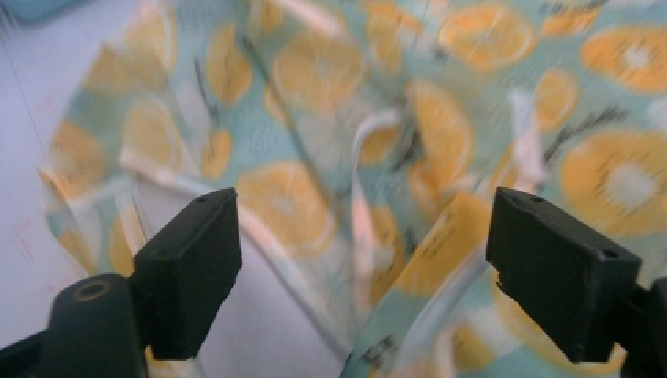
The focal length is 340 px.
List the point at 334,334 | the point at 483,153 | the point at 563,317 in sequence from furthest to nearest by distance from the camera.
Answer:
the point at 483,153, the point at 334,334, the point at 563,317

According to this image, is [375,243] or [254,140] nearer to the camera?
[375,243]

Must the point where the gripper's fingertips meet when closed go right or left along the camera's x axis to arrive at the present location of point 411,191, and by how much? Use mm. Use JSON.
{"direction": "right", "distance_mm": 28}

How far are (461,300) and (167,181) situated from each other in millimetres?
145

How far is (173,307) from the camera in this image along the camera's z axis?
6.5 cm

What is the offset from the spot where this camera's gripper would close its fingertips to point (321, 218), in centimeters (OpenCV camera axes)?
(-1.4, 0.7, 4.8)

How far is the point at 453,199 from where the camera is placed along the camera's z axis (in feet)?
0.50

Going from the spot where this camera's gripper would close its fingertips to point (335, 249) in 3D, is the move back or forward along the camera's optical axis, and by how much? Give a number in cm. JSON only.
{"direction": "forward", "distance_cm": 4.1}

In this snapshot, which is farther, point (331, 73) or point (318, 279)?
point (331, 73)

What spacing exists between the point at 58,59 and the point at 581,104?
313 mm

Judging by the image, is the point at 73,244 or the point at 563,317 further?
the point at 73,244

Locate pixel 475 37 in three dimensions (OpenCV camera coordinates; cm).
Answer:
(8.1, -8.5, 19.2)

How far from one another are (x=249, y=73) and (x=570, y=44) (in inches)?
7.02

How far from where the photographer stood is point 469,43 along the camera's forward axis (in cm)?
19.0

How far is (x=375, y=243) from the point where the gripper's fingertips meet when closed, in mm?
45

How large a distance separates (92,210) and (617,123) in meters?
0.27

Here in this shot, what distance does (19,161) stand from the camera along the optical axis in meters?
0.19

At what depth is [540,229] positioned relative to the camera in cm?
7.6

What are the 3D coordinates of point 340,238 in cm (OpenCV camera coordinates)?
(0.3, 2.3, 15.5)

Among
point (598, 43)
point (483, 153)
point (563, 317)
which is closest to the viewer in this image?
point (563, 317)

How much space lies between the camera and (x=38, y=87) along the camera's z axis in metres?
0.21

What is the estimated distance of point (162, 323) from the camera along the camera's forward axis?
6.6 centimetres

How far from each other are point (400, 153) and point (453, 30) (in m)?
0.09

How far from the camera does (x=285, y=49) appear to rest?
0.633 ft

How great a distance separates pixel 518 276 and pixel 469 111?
4.33 inches

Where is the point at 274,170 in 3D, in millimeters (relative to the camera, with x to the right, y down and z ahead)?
(-29, -9, 172)

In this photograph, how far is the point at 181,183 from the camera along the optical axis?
167 millimetres
